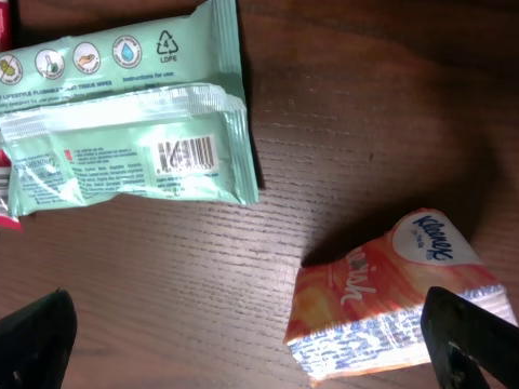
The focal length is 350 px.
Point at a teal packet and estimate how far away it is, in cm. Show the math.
Pixel: (152, 144)
Edge pixels: (7, 154), (249, 142)
Size in the image = √((249 − 7)² + (154 − 142)²) = 242 px
True size ≈ 11.6 cm
Depth = focal length × true size / size in the image = 350 × 11.6 / 242 = 16.8 cm
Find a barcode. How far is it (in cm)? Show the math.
Pixel: (184, 156)
Edge pixels: (153, 160), (215, 153)
Size in the image = √((215 − 153)² + (160 − 153)²) = 62 px
True size ≈ 2.8 cm
Depth = focal length × true size / size in the image = 350 × 2.8 / 62 = 15.8 cm
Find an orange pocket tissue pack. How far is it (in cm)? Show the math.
Pixel: (355, 336)
Edge pixels: (287, 344), (479, 261)
Size in the image = √((479 − 287)² + (344 − 261)²) = 209 px
True size ≈ 7.0 cm
Depth = focal length × true size / size in the image = 350 × 7.0 / 209 = 11.7 cm
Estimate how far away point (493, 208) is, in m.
0.14
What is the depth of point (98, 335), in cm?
22.8
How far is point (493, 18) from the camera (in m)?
0.12
